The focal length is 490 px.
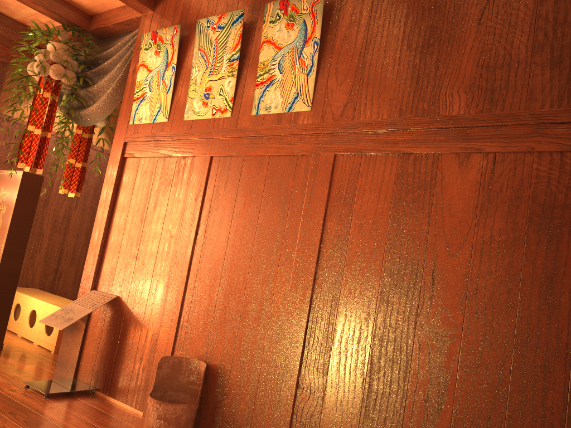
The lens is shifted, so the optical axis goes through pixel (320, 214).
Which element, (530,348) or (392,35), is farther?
(392,35)

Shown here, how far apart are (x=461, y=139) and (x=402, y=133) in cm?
26

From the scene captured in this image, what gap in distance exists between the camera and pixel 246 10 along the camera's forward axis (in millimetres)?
2747

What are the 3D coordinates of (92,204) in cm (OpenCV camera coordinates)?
(-256, -11, 556)

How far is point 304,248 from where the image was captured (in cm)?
221

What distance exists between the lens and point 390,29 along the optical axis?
7.14 feet

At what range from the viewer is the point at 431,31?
2.06 m

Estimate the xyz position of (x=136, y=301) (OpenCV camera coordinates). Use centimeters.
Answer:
(-104, 50, 280)

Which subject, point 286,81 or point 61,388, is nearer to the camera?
point 286,81

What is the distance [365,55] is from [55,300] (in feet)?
11.0

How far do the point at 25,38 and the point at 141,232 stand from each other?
1809 millimetres

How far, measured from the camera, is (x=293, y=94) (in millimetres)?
2409

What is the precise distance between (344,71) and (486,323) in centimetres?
126

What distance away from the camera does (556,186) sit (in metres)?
1.69

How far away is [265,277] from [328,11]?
52.0 inches

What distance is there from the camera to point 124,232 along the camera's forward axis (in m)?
2.99

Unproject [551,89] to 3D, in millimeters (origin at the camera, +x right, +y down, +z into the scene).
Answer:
(817, -439, 1737)

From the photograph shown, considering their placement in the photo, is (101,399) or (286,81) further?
(101,399)

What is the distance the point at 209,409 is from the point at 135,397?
1.81 ft

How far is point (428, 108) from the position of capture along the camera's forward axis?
1991 mm

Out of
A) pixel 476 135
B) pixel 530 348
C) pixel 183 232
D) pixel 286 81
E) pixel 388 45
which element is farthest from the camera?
pixel 183 232

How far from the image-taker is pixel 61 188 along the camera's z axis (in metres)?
4.48

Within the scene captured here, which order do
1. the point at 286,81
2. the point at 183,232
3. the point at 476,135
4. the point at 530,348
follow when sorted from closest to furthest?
the point at 530,348 → the point at 476,135 → the point at 286,81 → the point at 183,232
